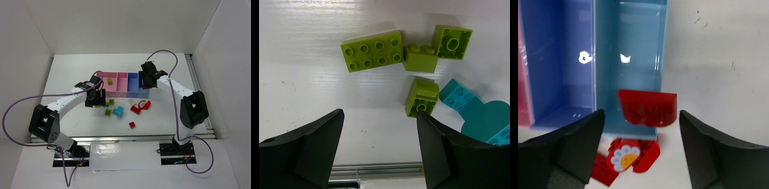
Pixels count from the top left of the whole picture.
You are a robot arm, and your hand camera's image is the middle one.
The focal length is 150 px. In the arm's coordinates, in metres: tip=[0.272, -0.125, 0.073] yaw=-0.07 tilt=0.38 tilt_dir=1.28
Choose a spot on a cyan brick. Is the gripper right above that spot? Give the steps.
Cyan brick: at (478, 114)
Where the gripper would land: (376, 85)
Offset right in the image ≈ 0.121 m
Offset up in the image ≈ -0.022 m
Image right, in the arm's axes = (cos(yaw), sin(yaw)) = (cos(-0.07), sin(-0.07)) = (0.998, -0.070)
Image up, in the arm's axes = (-sin(yaw), cos(yaw)) = (0.070, 0.998)
Move = offset right * image right + offset up * image up = 0.121 * (0.998, -0.070) + (-0.022) * (0.070, 0.998) = (0.119, -0.030) m
Target = tip + move = (0.272, -0.125) + (0.119, -0.030) = (0.391, -0.155) m
Length of the move = sqrt(0.119^2 + (-0.030)^2) = 0.123 m
Lined up (within 0.02 m)? 0.123 >= 0.02, so no
